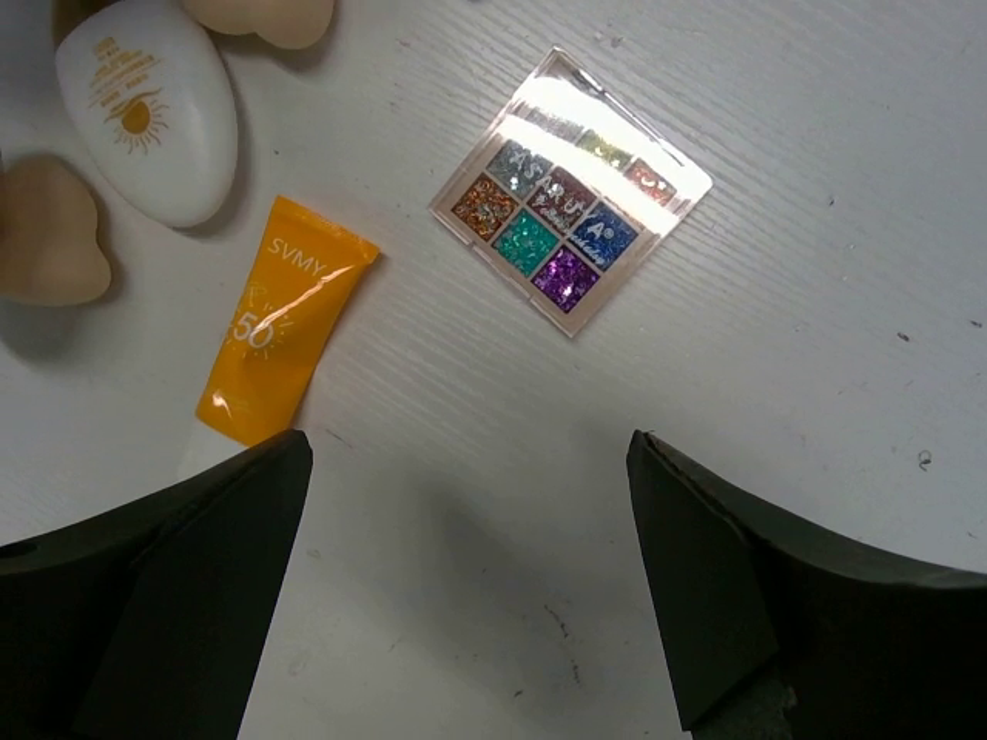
Q: In this photo, which way must the square multicolour palette travel vertically to reach the white oval bottle: up or down?
A: Up
Q: Consider the white oval bottle. Is the square multicolour palette to its right or its left in the image?
A: Right
Q: Is the square multicolour palette less than 3.9 inches wide? (Y/N)
A: Y
